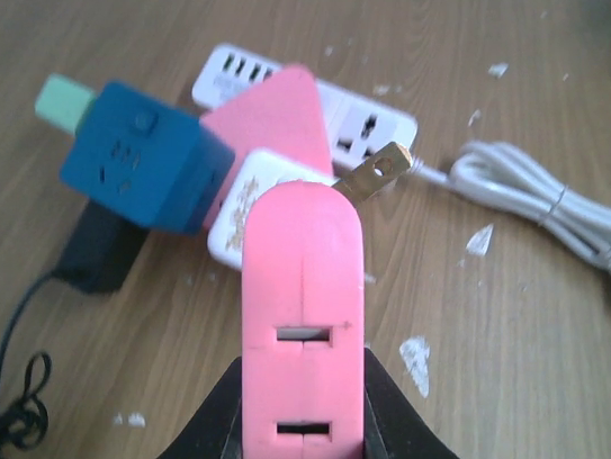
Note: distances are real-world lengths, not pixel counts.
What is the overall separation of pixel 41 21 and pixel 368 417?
17.83 inches

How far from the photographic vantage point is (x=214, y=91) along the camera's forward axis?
313mm

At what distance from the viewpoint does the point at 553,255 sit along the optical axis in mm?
302

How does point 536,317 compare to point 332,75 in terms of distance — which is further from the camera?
point 332,75

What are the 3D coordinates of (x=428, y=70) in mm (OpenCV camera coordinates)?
(106, -138, 380)

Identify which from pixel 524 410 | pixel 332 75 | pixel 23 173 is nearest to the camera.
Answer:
pixel 524 410

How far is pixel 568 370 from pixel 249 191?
22.0 cm

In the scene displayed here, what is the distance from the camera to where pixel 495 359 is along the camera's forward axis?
26.7 centimetres

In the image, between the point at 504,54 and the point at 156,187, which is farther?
the point at 504,54

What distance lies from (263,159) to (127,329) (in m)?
0.139

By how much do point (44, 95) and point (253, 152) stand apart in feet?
0.431

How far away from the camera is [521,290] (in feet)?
0.946

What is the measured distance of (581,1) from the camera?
1.437ft

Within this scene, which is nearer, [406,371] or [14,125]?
[406,371]

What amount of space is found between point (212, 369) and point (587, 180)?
303 mm

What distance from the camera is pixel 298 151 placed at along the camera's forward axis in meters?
0.267

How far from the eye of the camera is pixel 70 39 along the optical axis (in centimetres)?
37.5

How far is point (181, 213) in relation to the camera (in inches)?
9.26

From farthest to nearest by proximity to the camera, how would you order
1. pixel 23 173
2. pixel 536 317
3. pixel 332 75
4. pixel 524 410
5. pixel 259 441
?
pixel 332 75 → pixel 23 173 → pixel 536 317 → pixel 524 410 → pixel 259 441

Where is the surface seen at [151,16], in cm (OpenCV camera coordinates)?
(-14.0, -19.4, 39.5)

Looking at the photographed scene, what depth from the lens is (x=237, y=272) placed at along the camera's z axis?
0.284 meters

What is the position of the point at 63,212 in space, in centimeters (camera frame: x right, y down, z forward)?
(-16.5, -1.2, 29.8)

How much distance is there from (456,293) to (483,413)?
7.2cm
